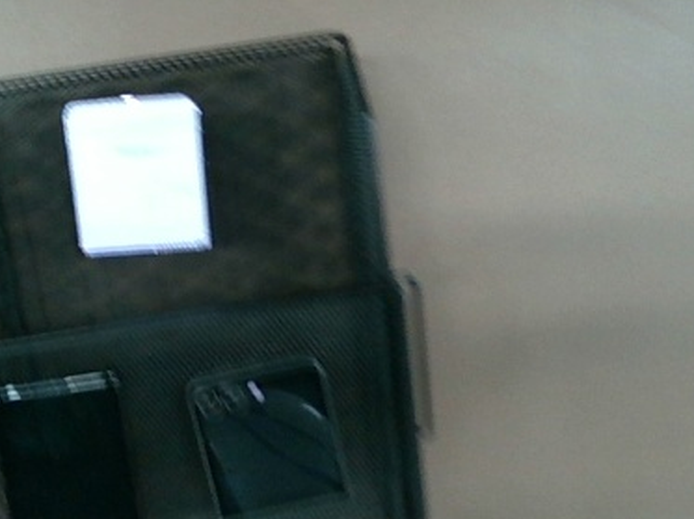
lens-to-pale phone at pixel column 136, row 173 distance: 408 mm
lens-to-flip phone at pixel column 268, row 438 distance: 400 mm
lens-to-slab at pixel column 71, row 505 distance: 404 mm
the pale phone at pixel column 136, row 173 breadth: 76 mm
